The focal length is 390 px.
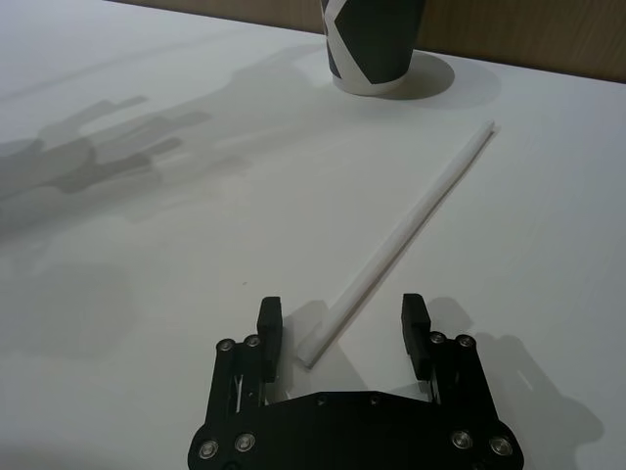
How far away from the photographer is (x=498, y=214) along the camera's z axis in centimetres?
22.7

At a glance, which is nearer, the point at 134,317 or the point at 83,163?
the point at 134,317

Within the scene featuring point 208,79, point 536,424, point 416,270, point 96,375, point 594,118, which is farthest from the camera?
point 208,79

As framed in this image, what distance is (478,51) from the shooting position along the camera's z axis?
1.162 feet

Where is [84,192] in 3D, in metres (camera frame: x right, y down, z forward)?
(-0.159, -0.030, 0.264)

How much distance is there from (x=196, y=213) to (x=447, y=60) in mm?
269

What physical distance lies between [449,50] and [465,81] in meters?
0.067

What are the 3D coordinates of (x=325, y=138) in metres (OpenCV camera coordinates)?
(0.007, -0.072, 0.286)

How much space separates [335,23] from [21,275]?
0.262 meters

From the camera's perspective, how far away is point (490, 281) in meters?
0.197

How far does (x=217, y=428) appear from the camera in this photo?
0.109 m

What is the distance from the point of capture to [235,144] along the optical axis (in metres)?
0.289

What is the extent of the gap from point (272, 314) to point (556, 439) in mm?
121

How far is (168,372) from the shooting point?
0.173m

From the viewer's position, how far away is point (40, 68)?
0.390m

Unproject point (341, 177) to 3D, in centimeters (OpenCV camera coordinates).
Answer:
(1.8, -3.8, 25.6)

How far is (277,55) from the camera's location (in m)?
0.382

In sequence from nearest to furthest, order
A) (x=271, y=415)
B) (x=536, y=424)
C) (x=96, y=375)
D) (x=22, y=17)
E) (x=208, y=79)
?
(x=271, y=415) → (x=536, y=424) → (x=96, y=375) → (x=208, y=79) → (x=22, y=17)

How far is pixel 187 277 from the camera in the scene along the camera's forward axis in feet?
0.686

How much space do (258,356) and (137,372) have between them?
0.068 meters

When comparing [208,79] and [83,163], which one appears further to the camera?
[208,79]

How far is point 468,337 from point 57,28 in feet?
1.826

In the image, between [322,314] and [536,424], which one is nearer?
[536,424]
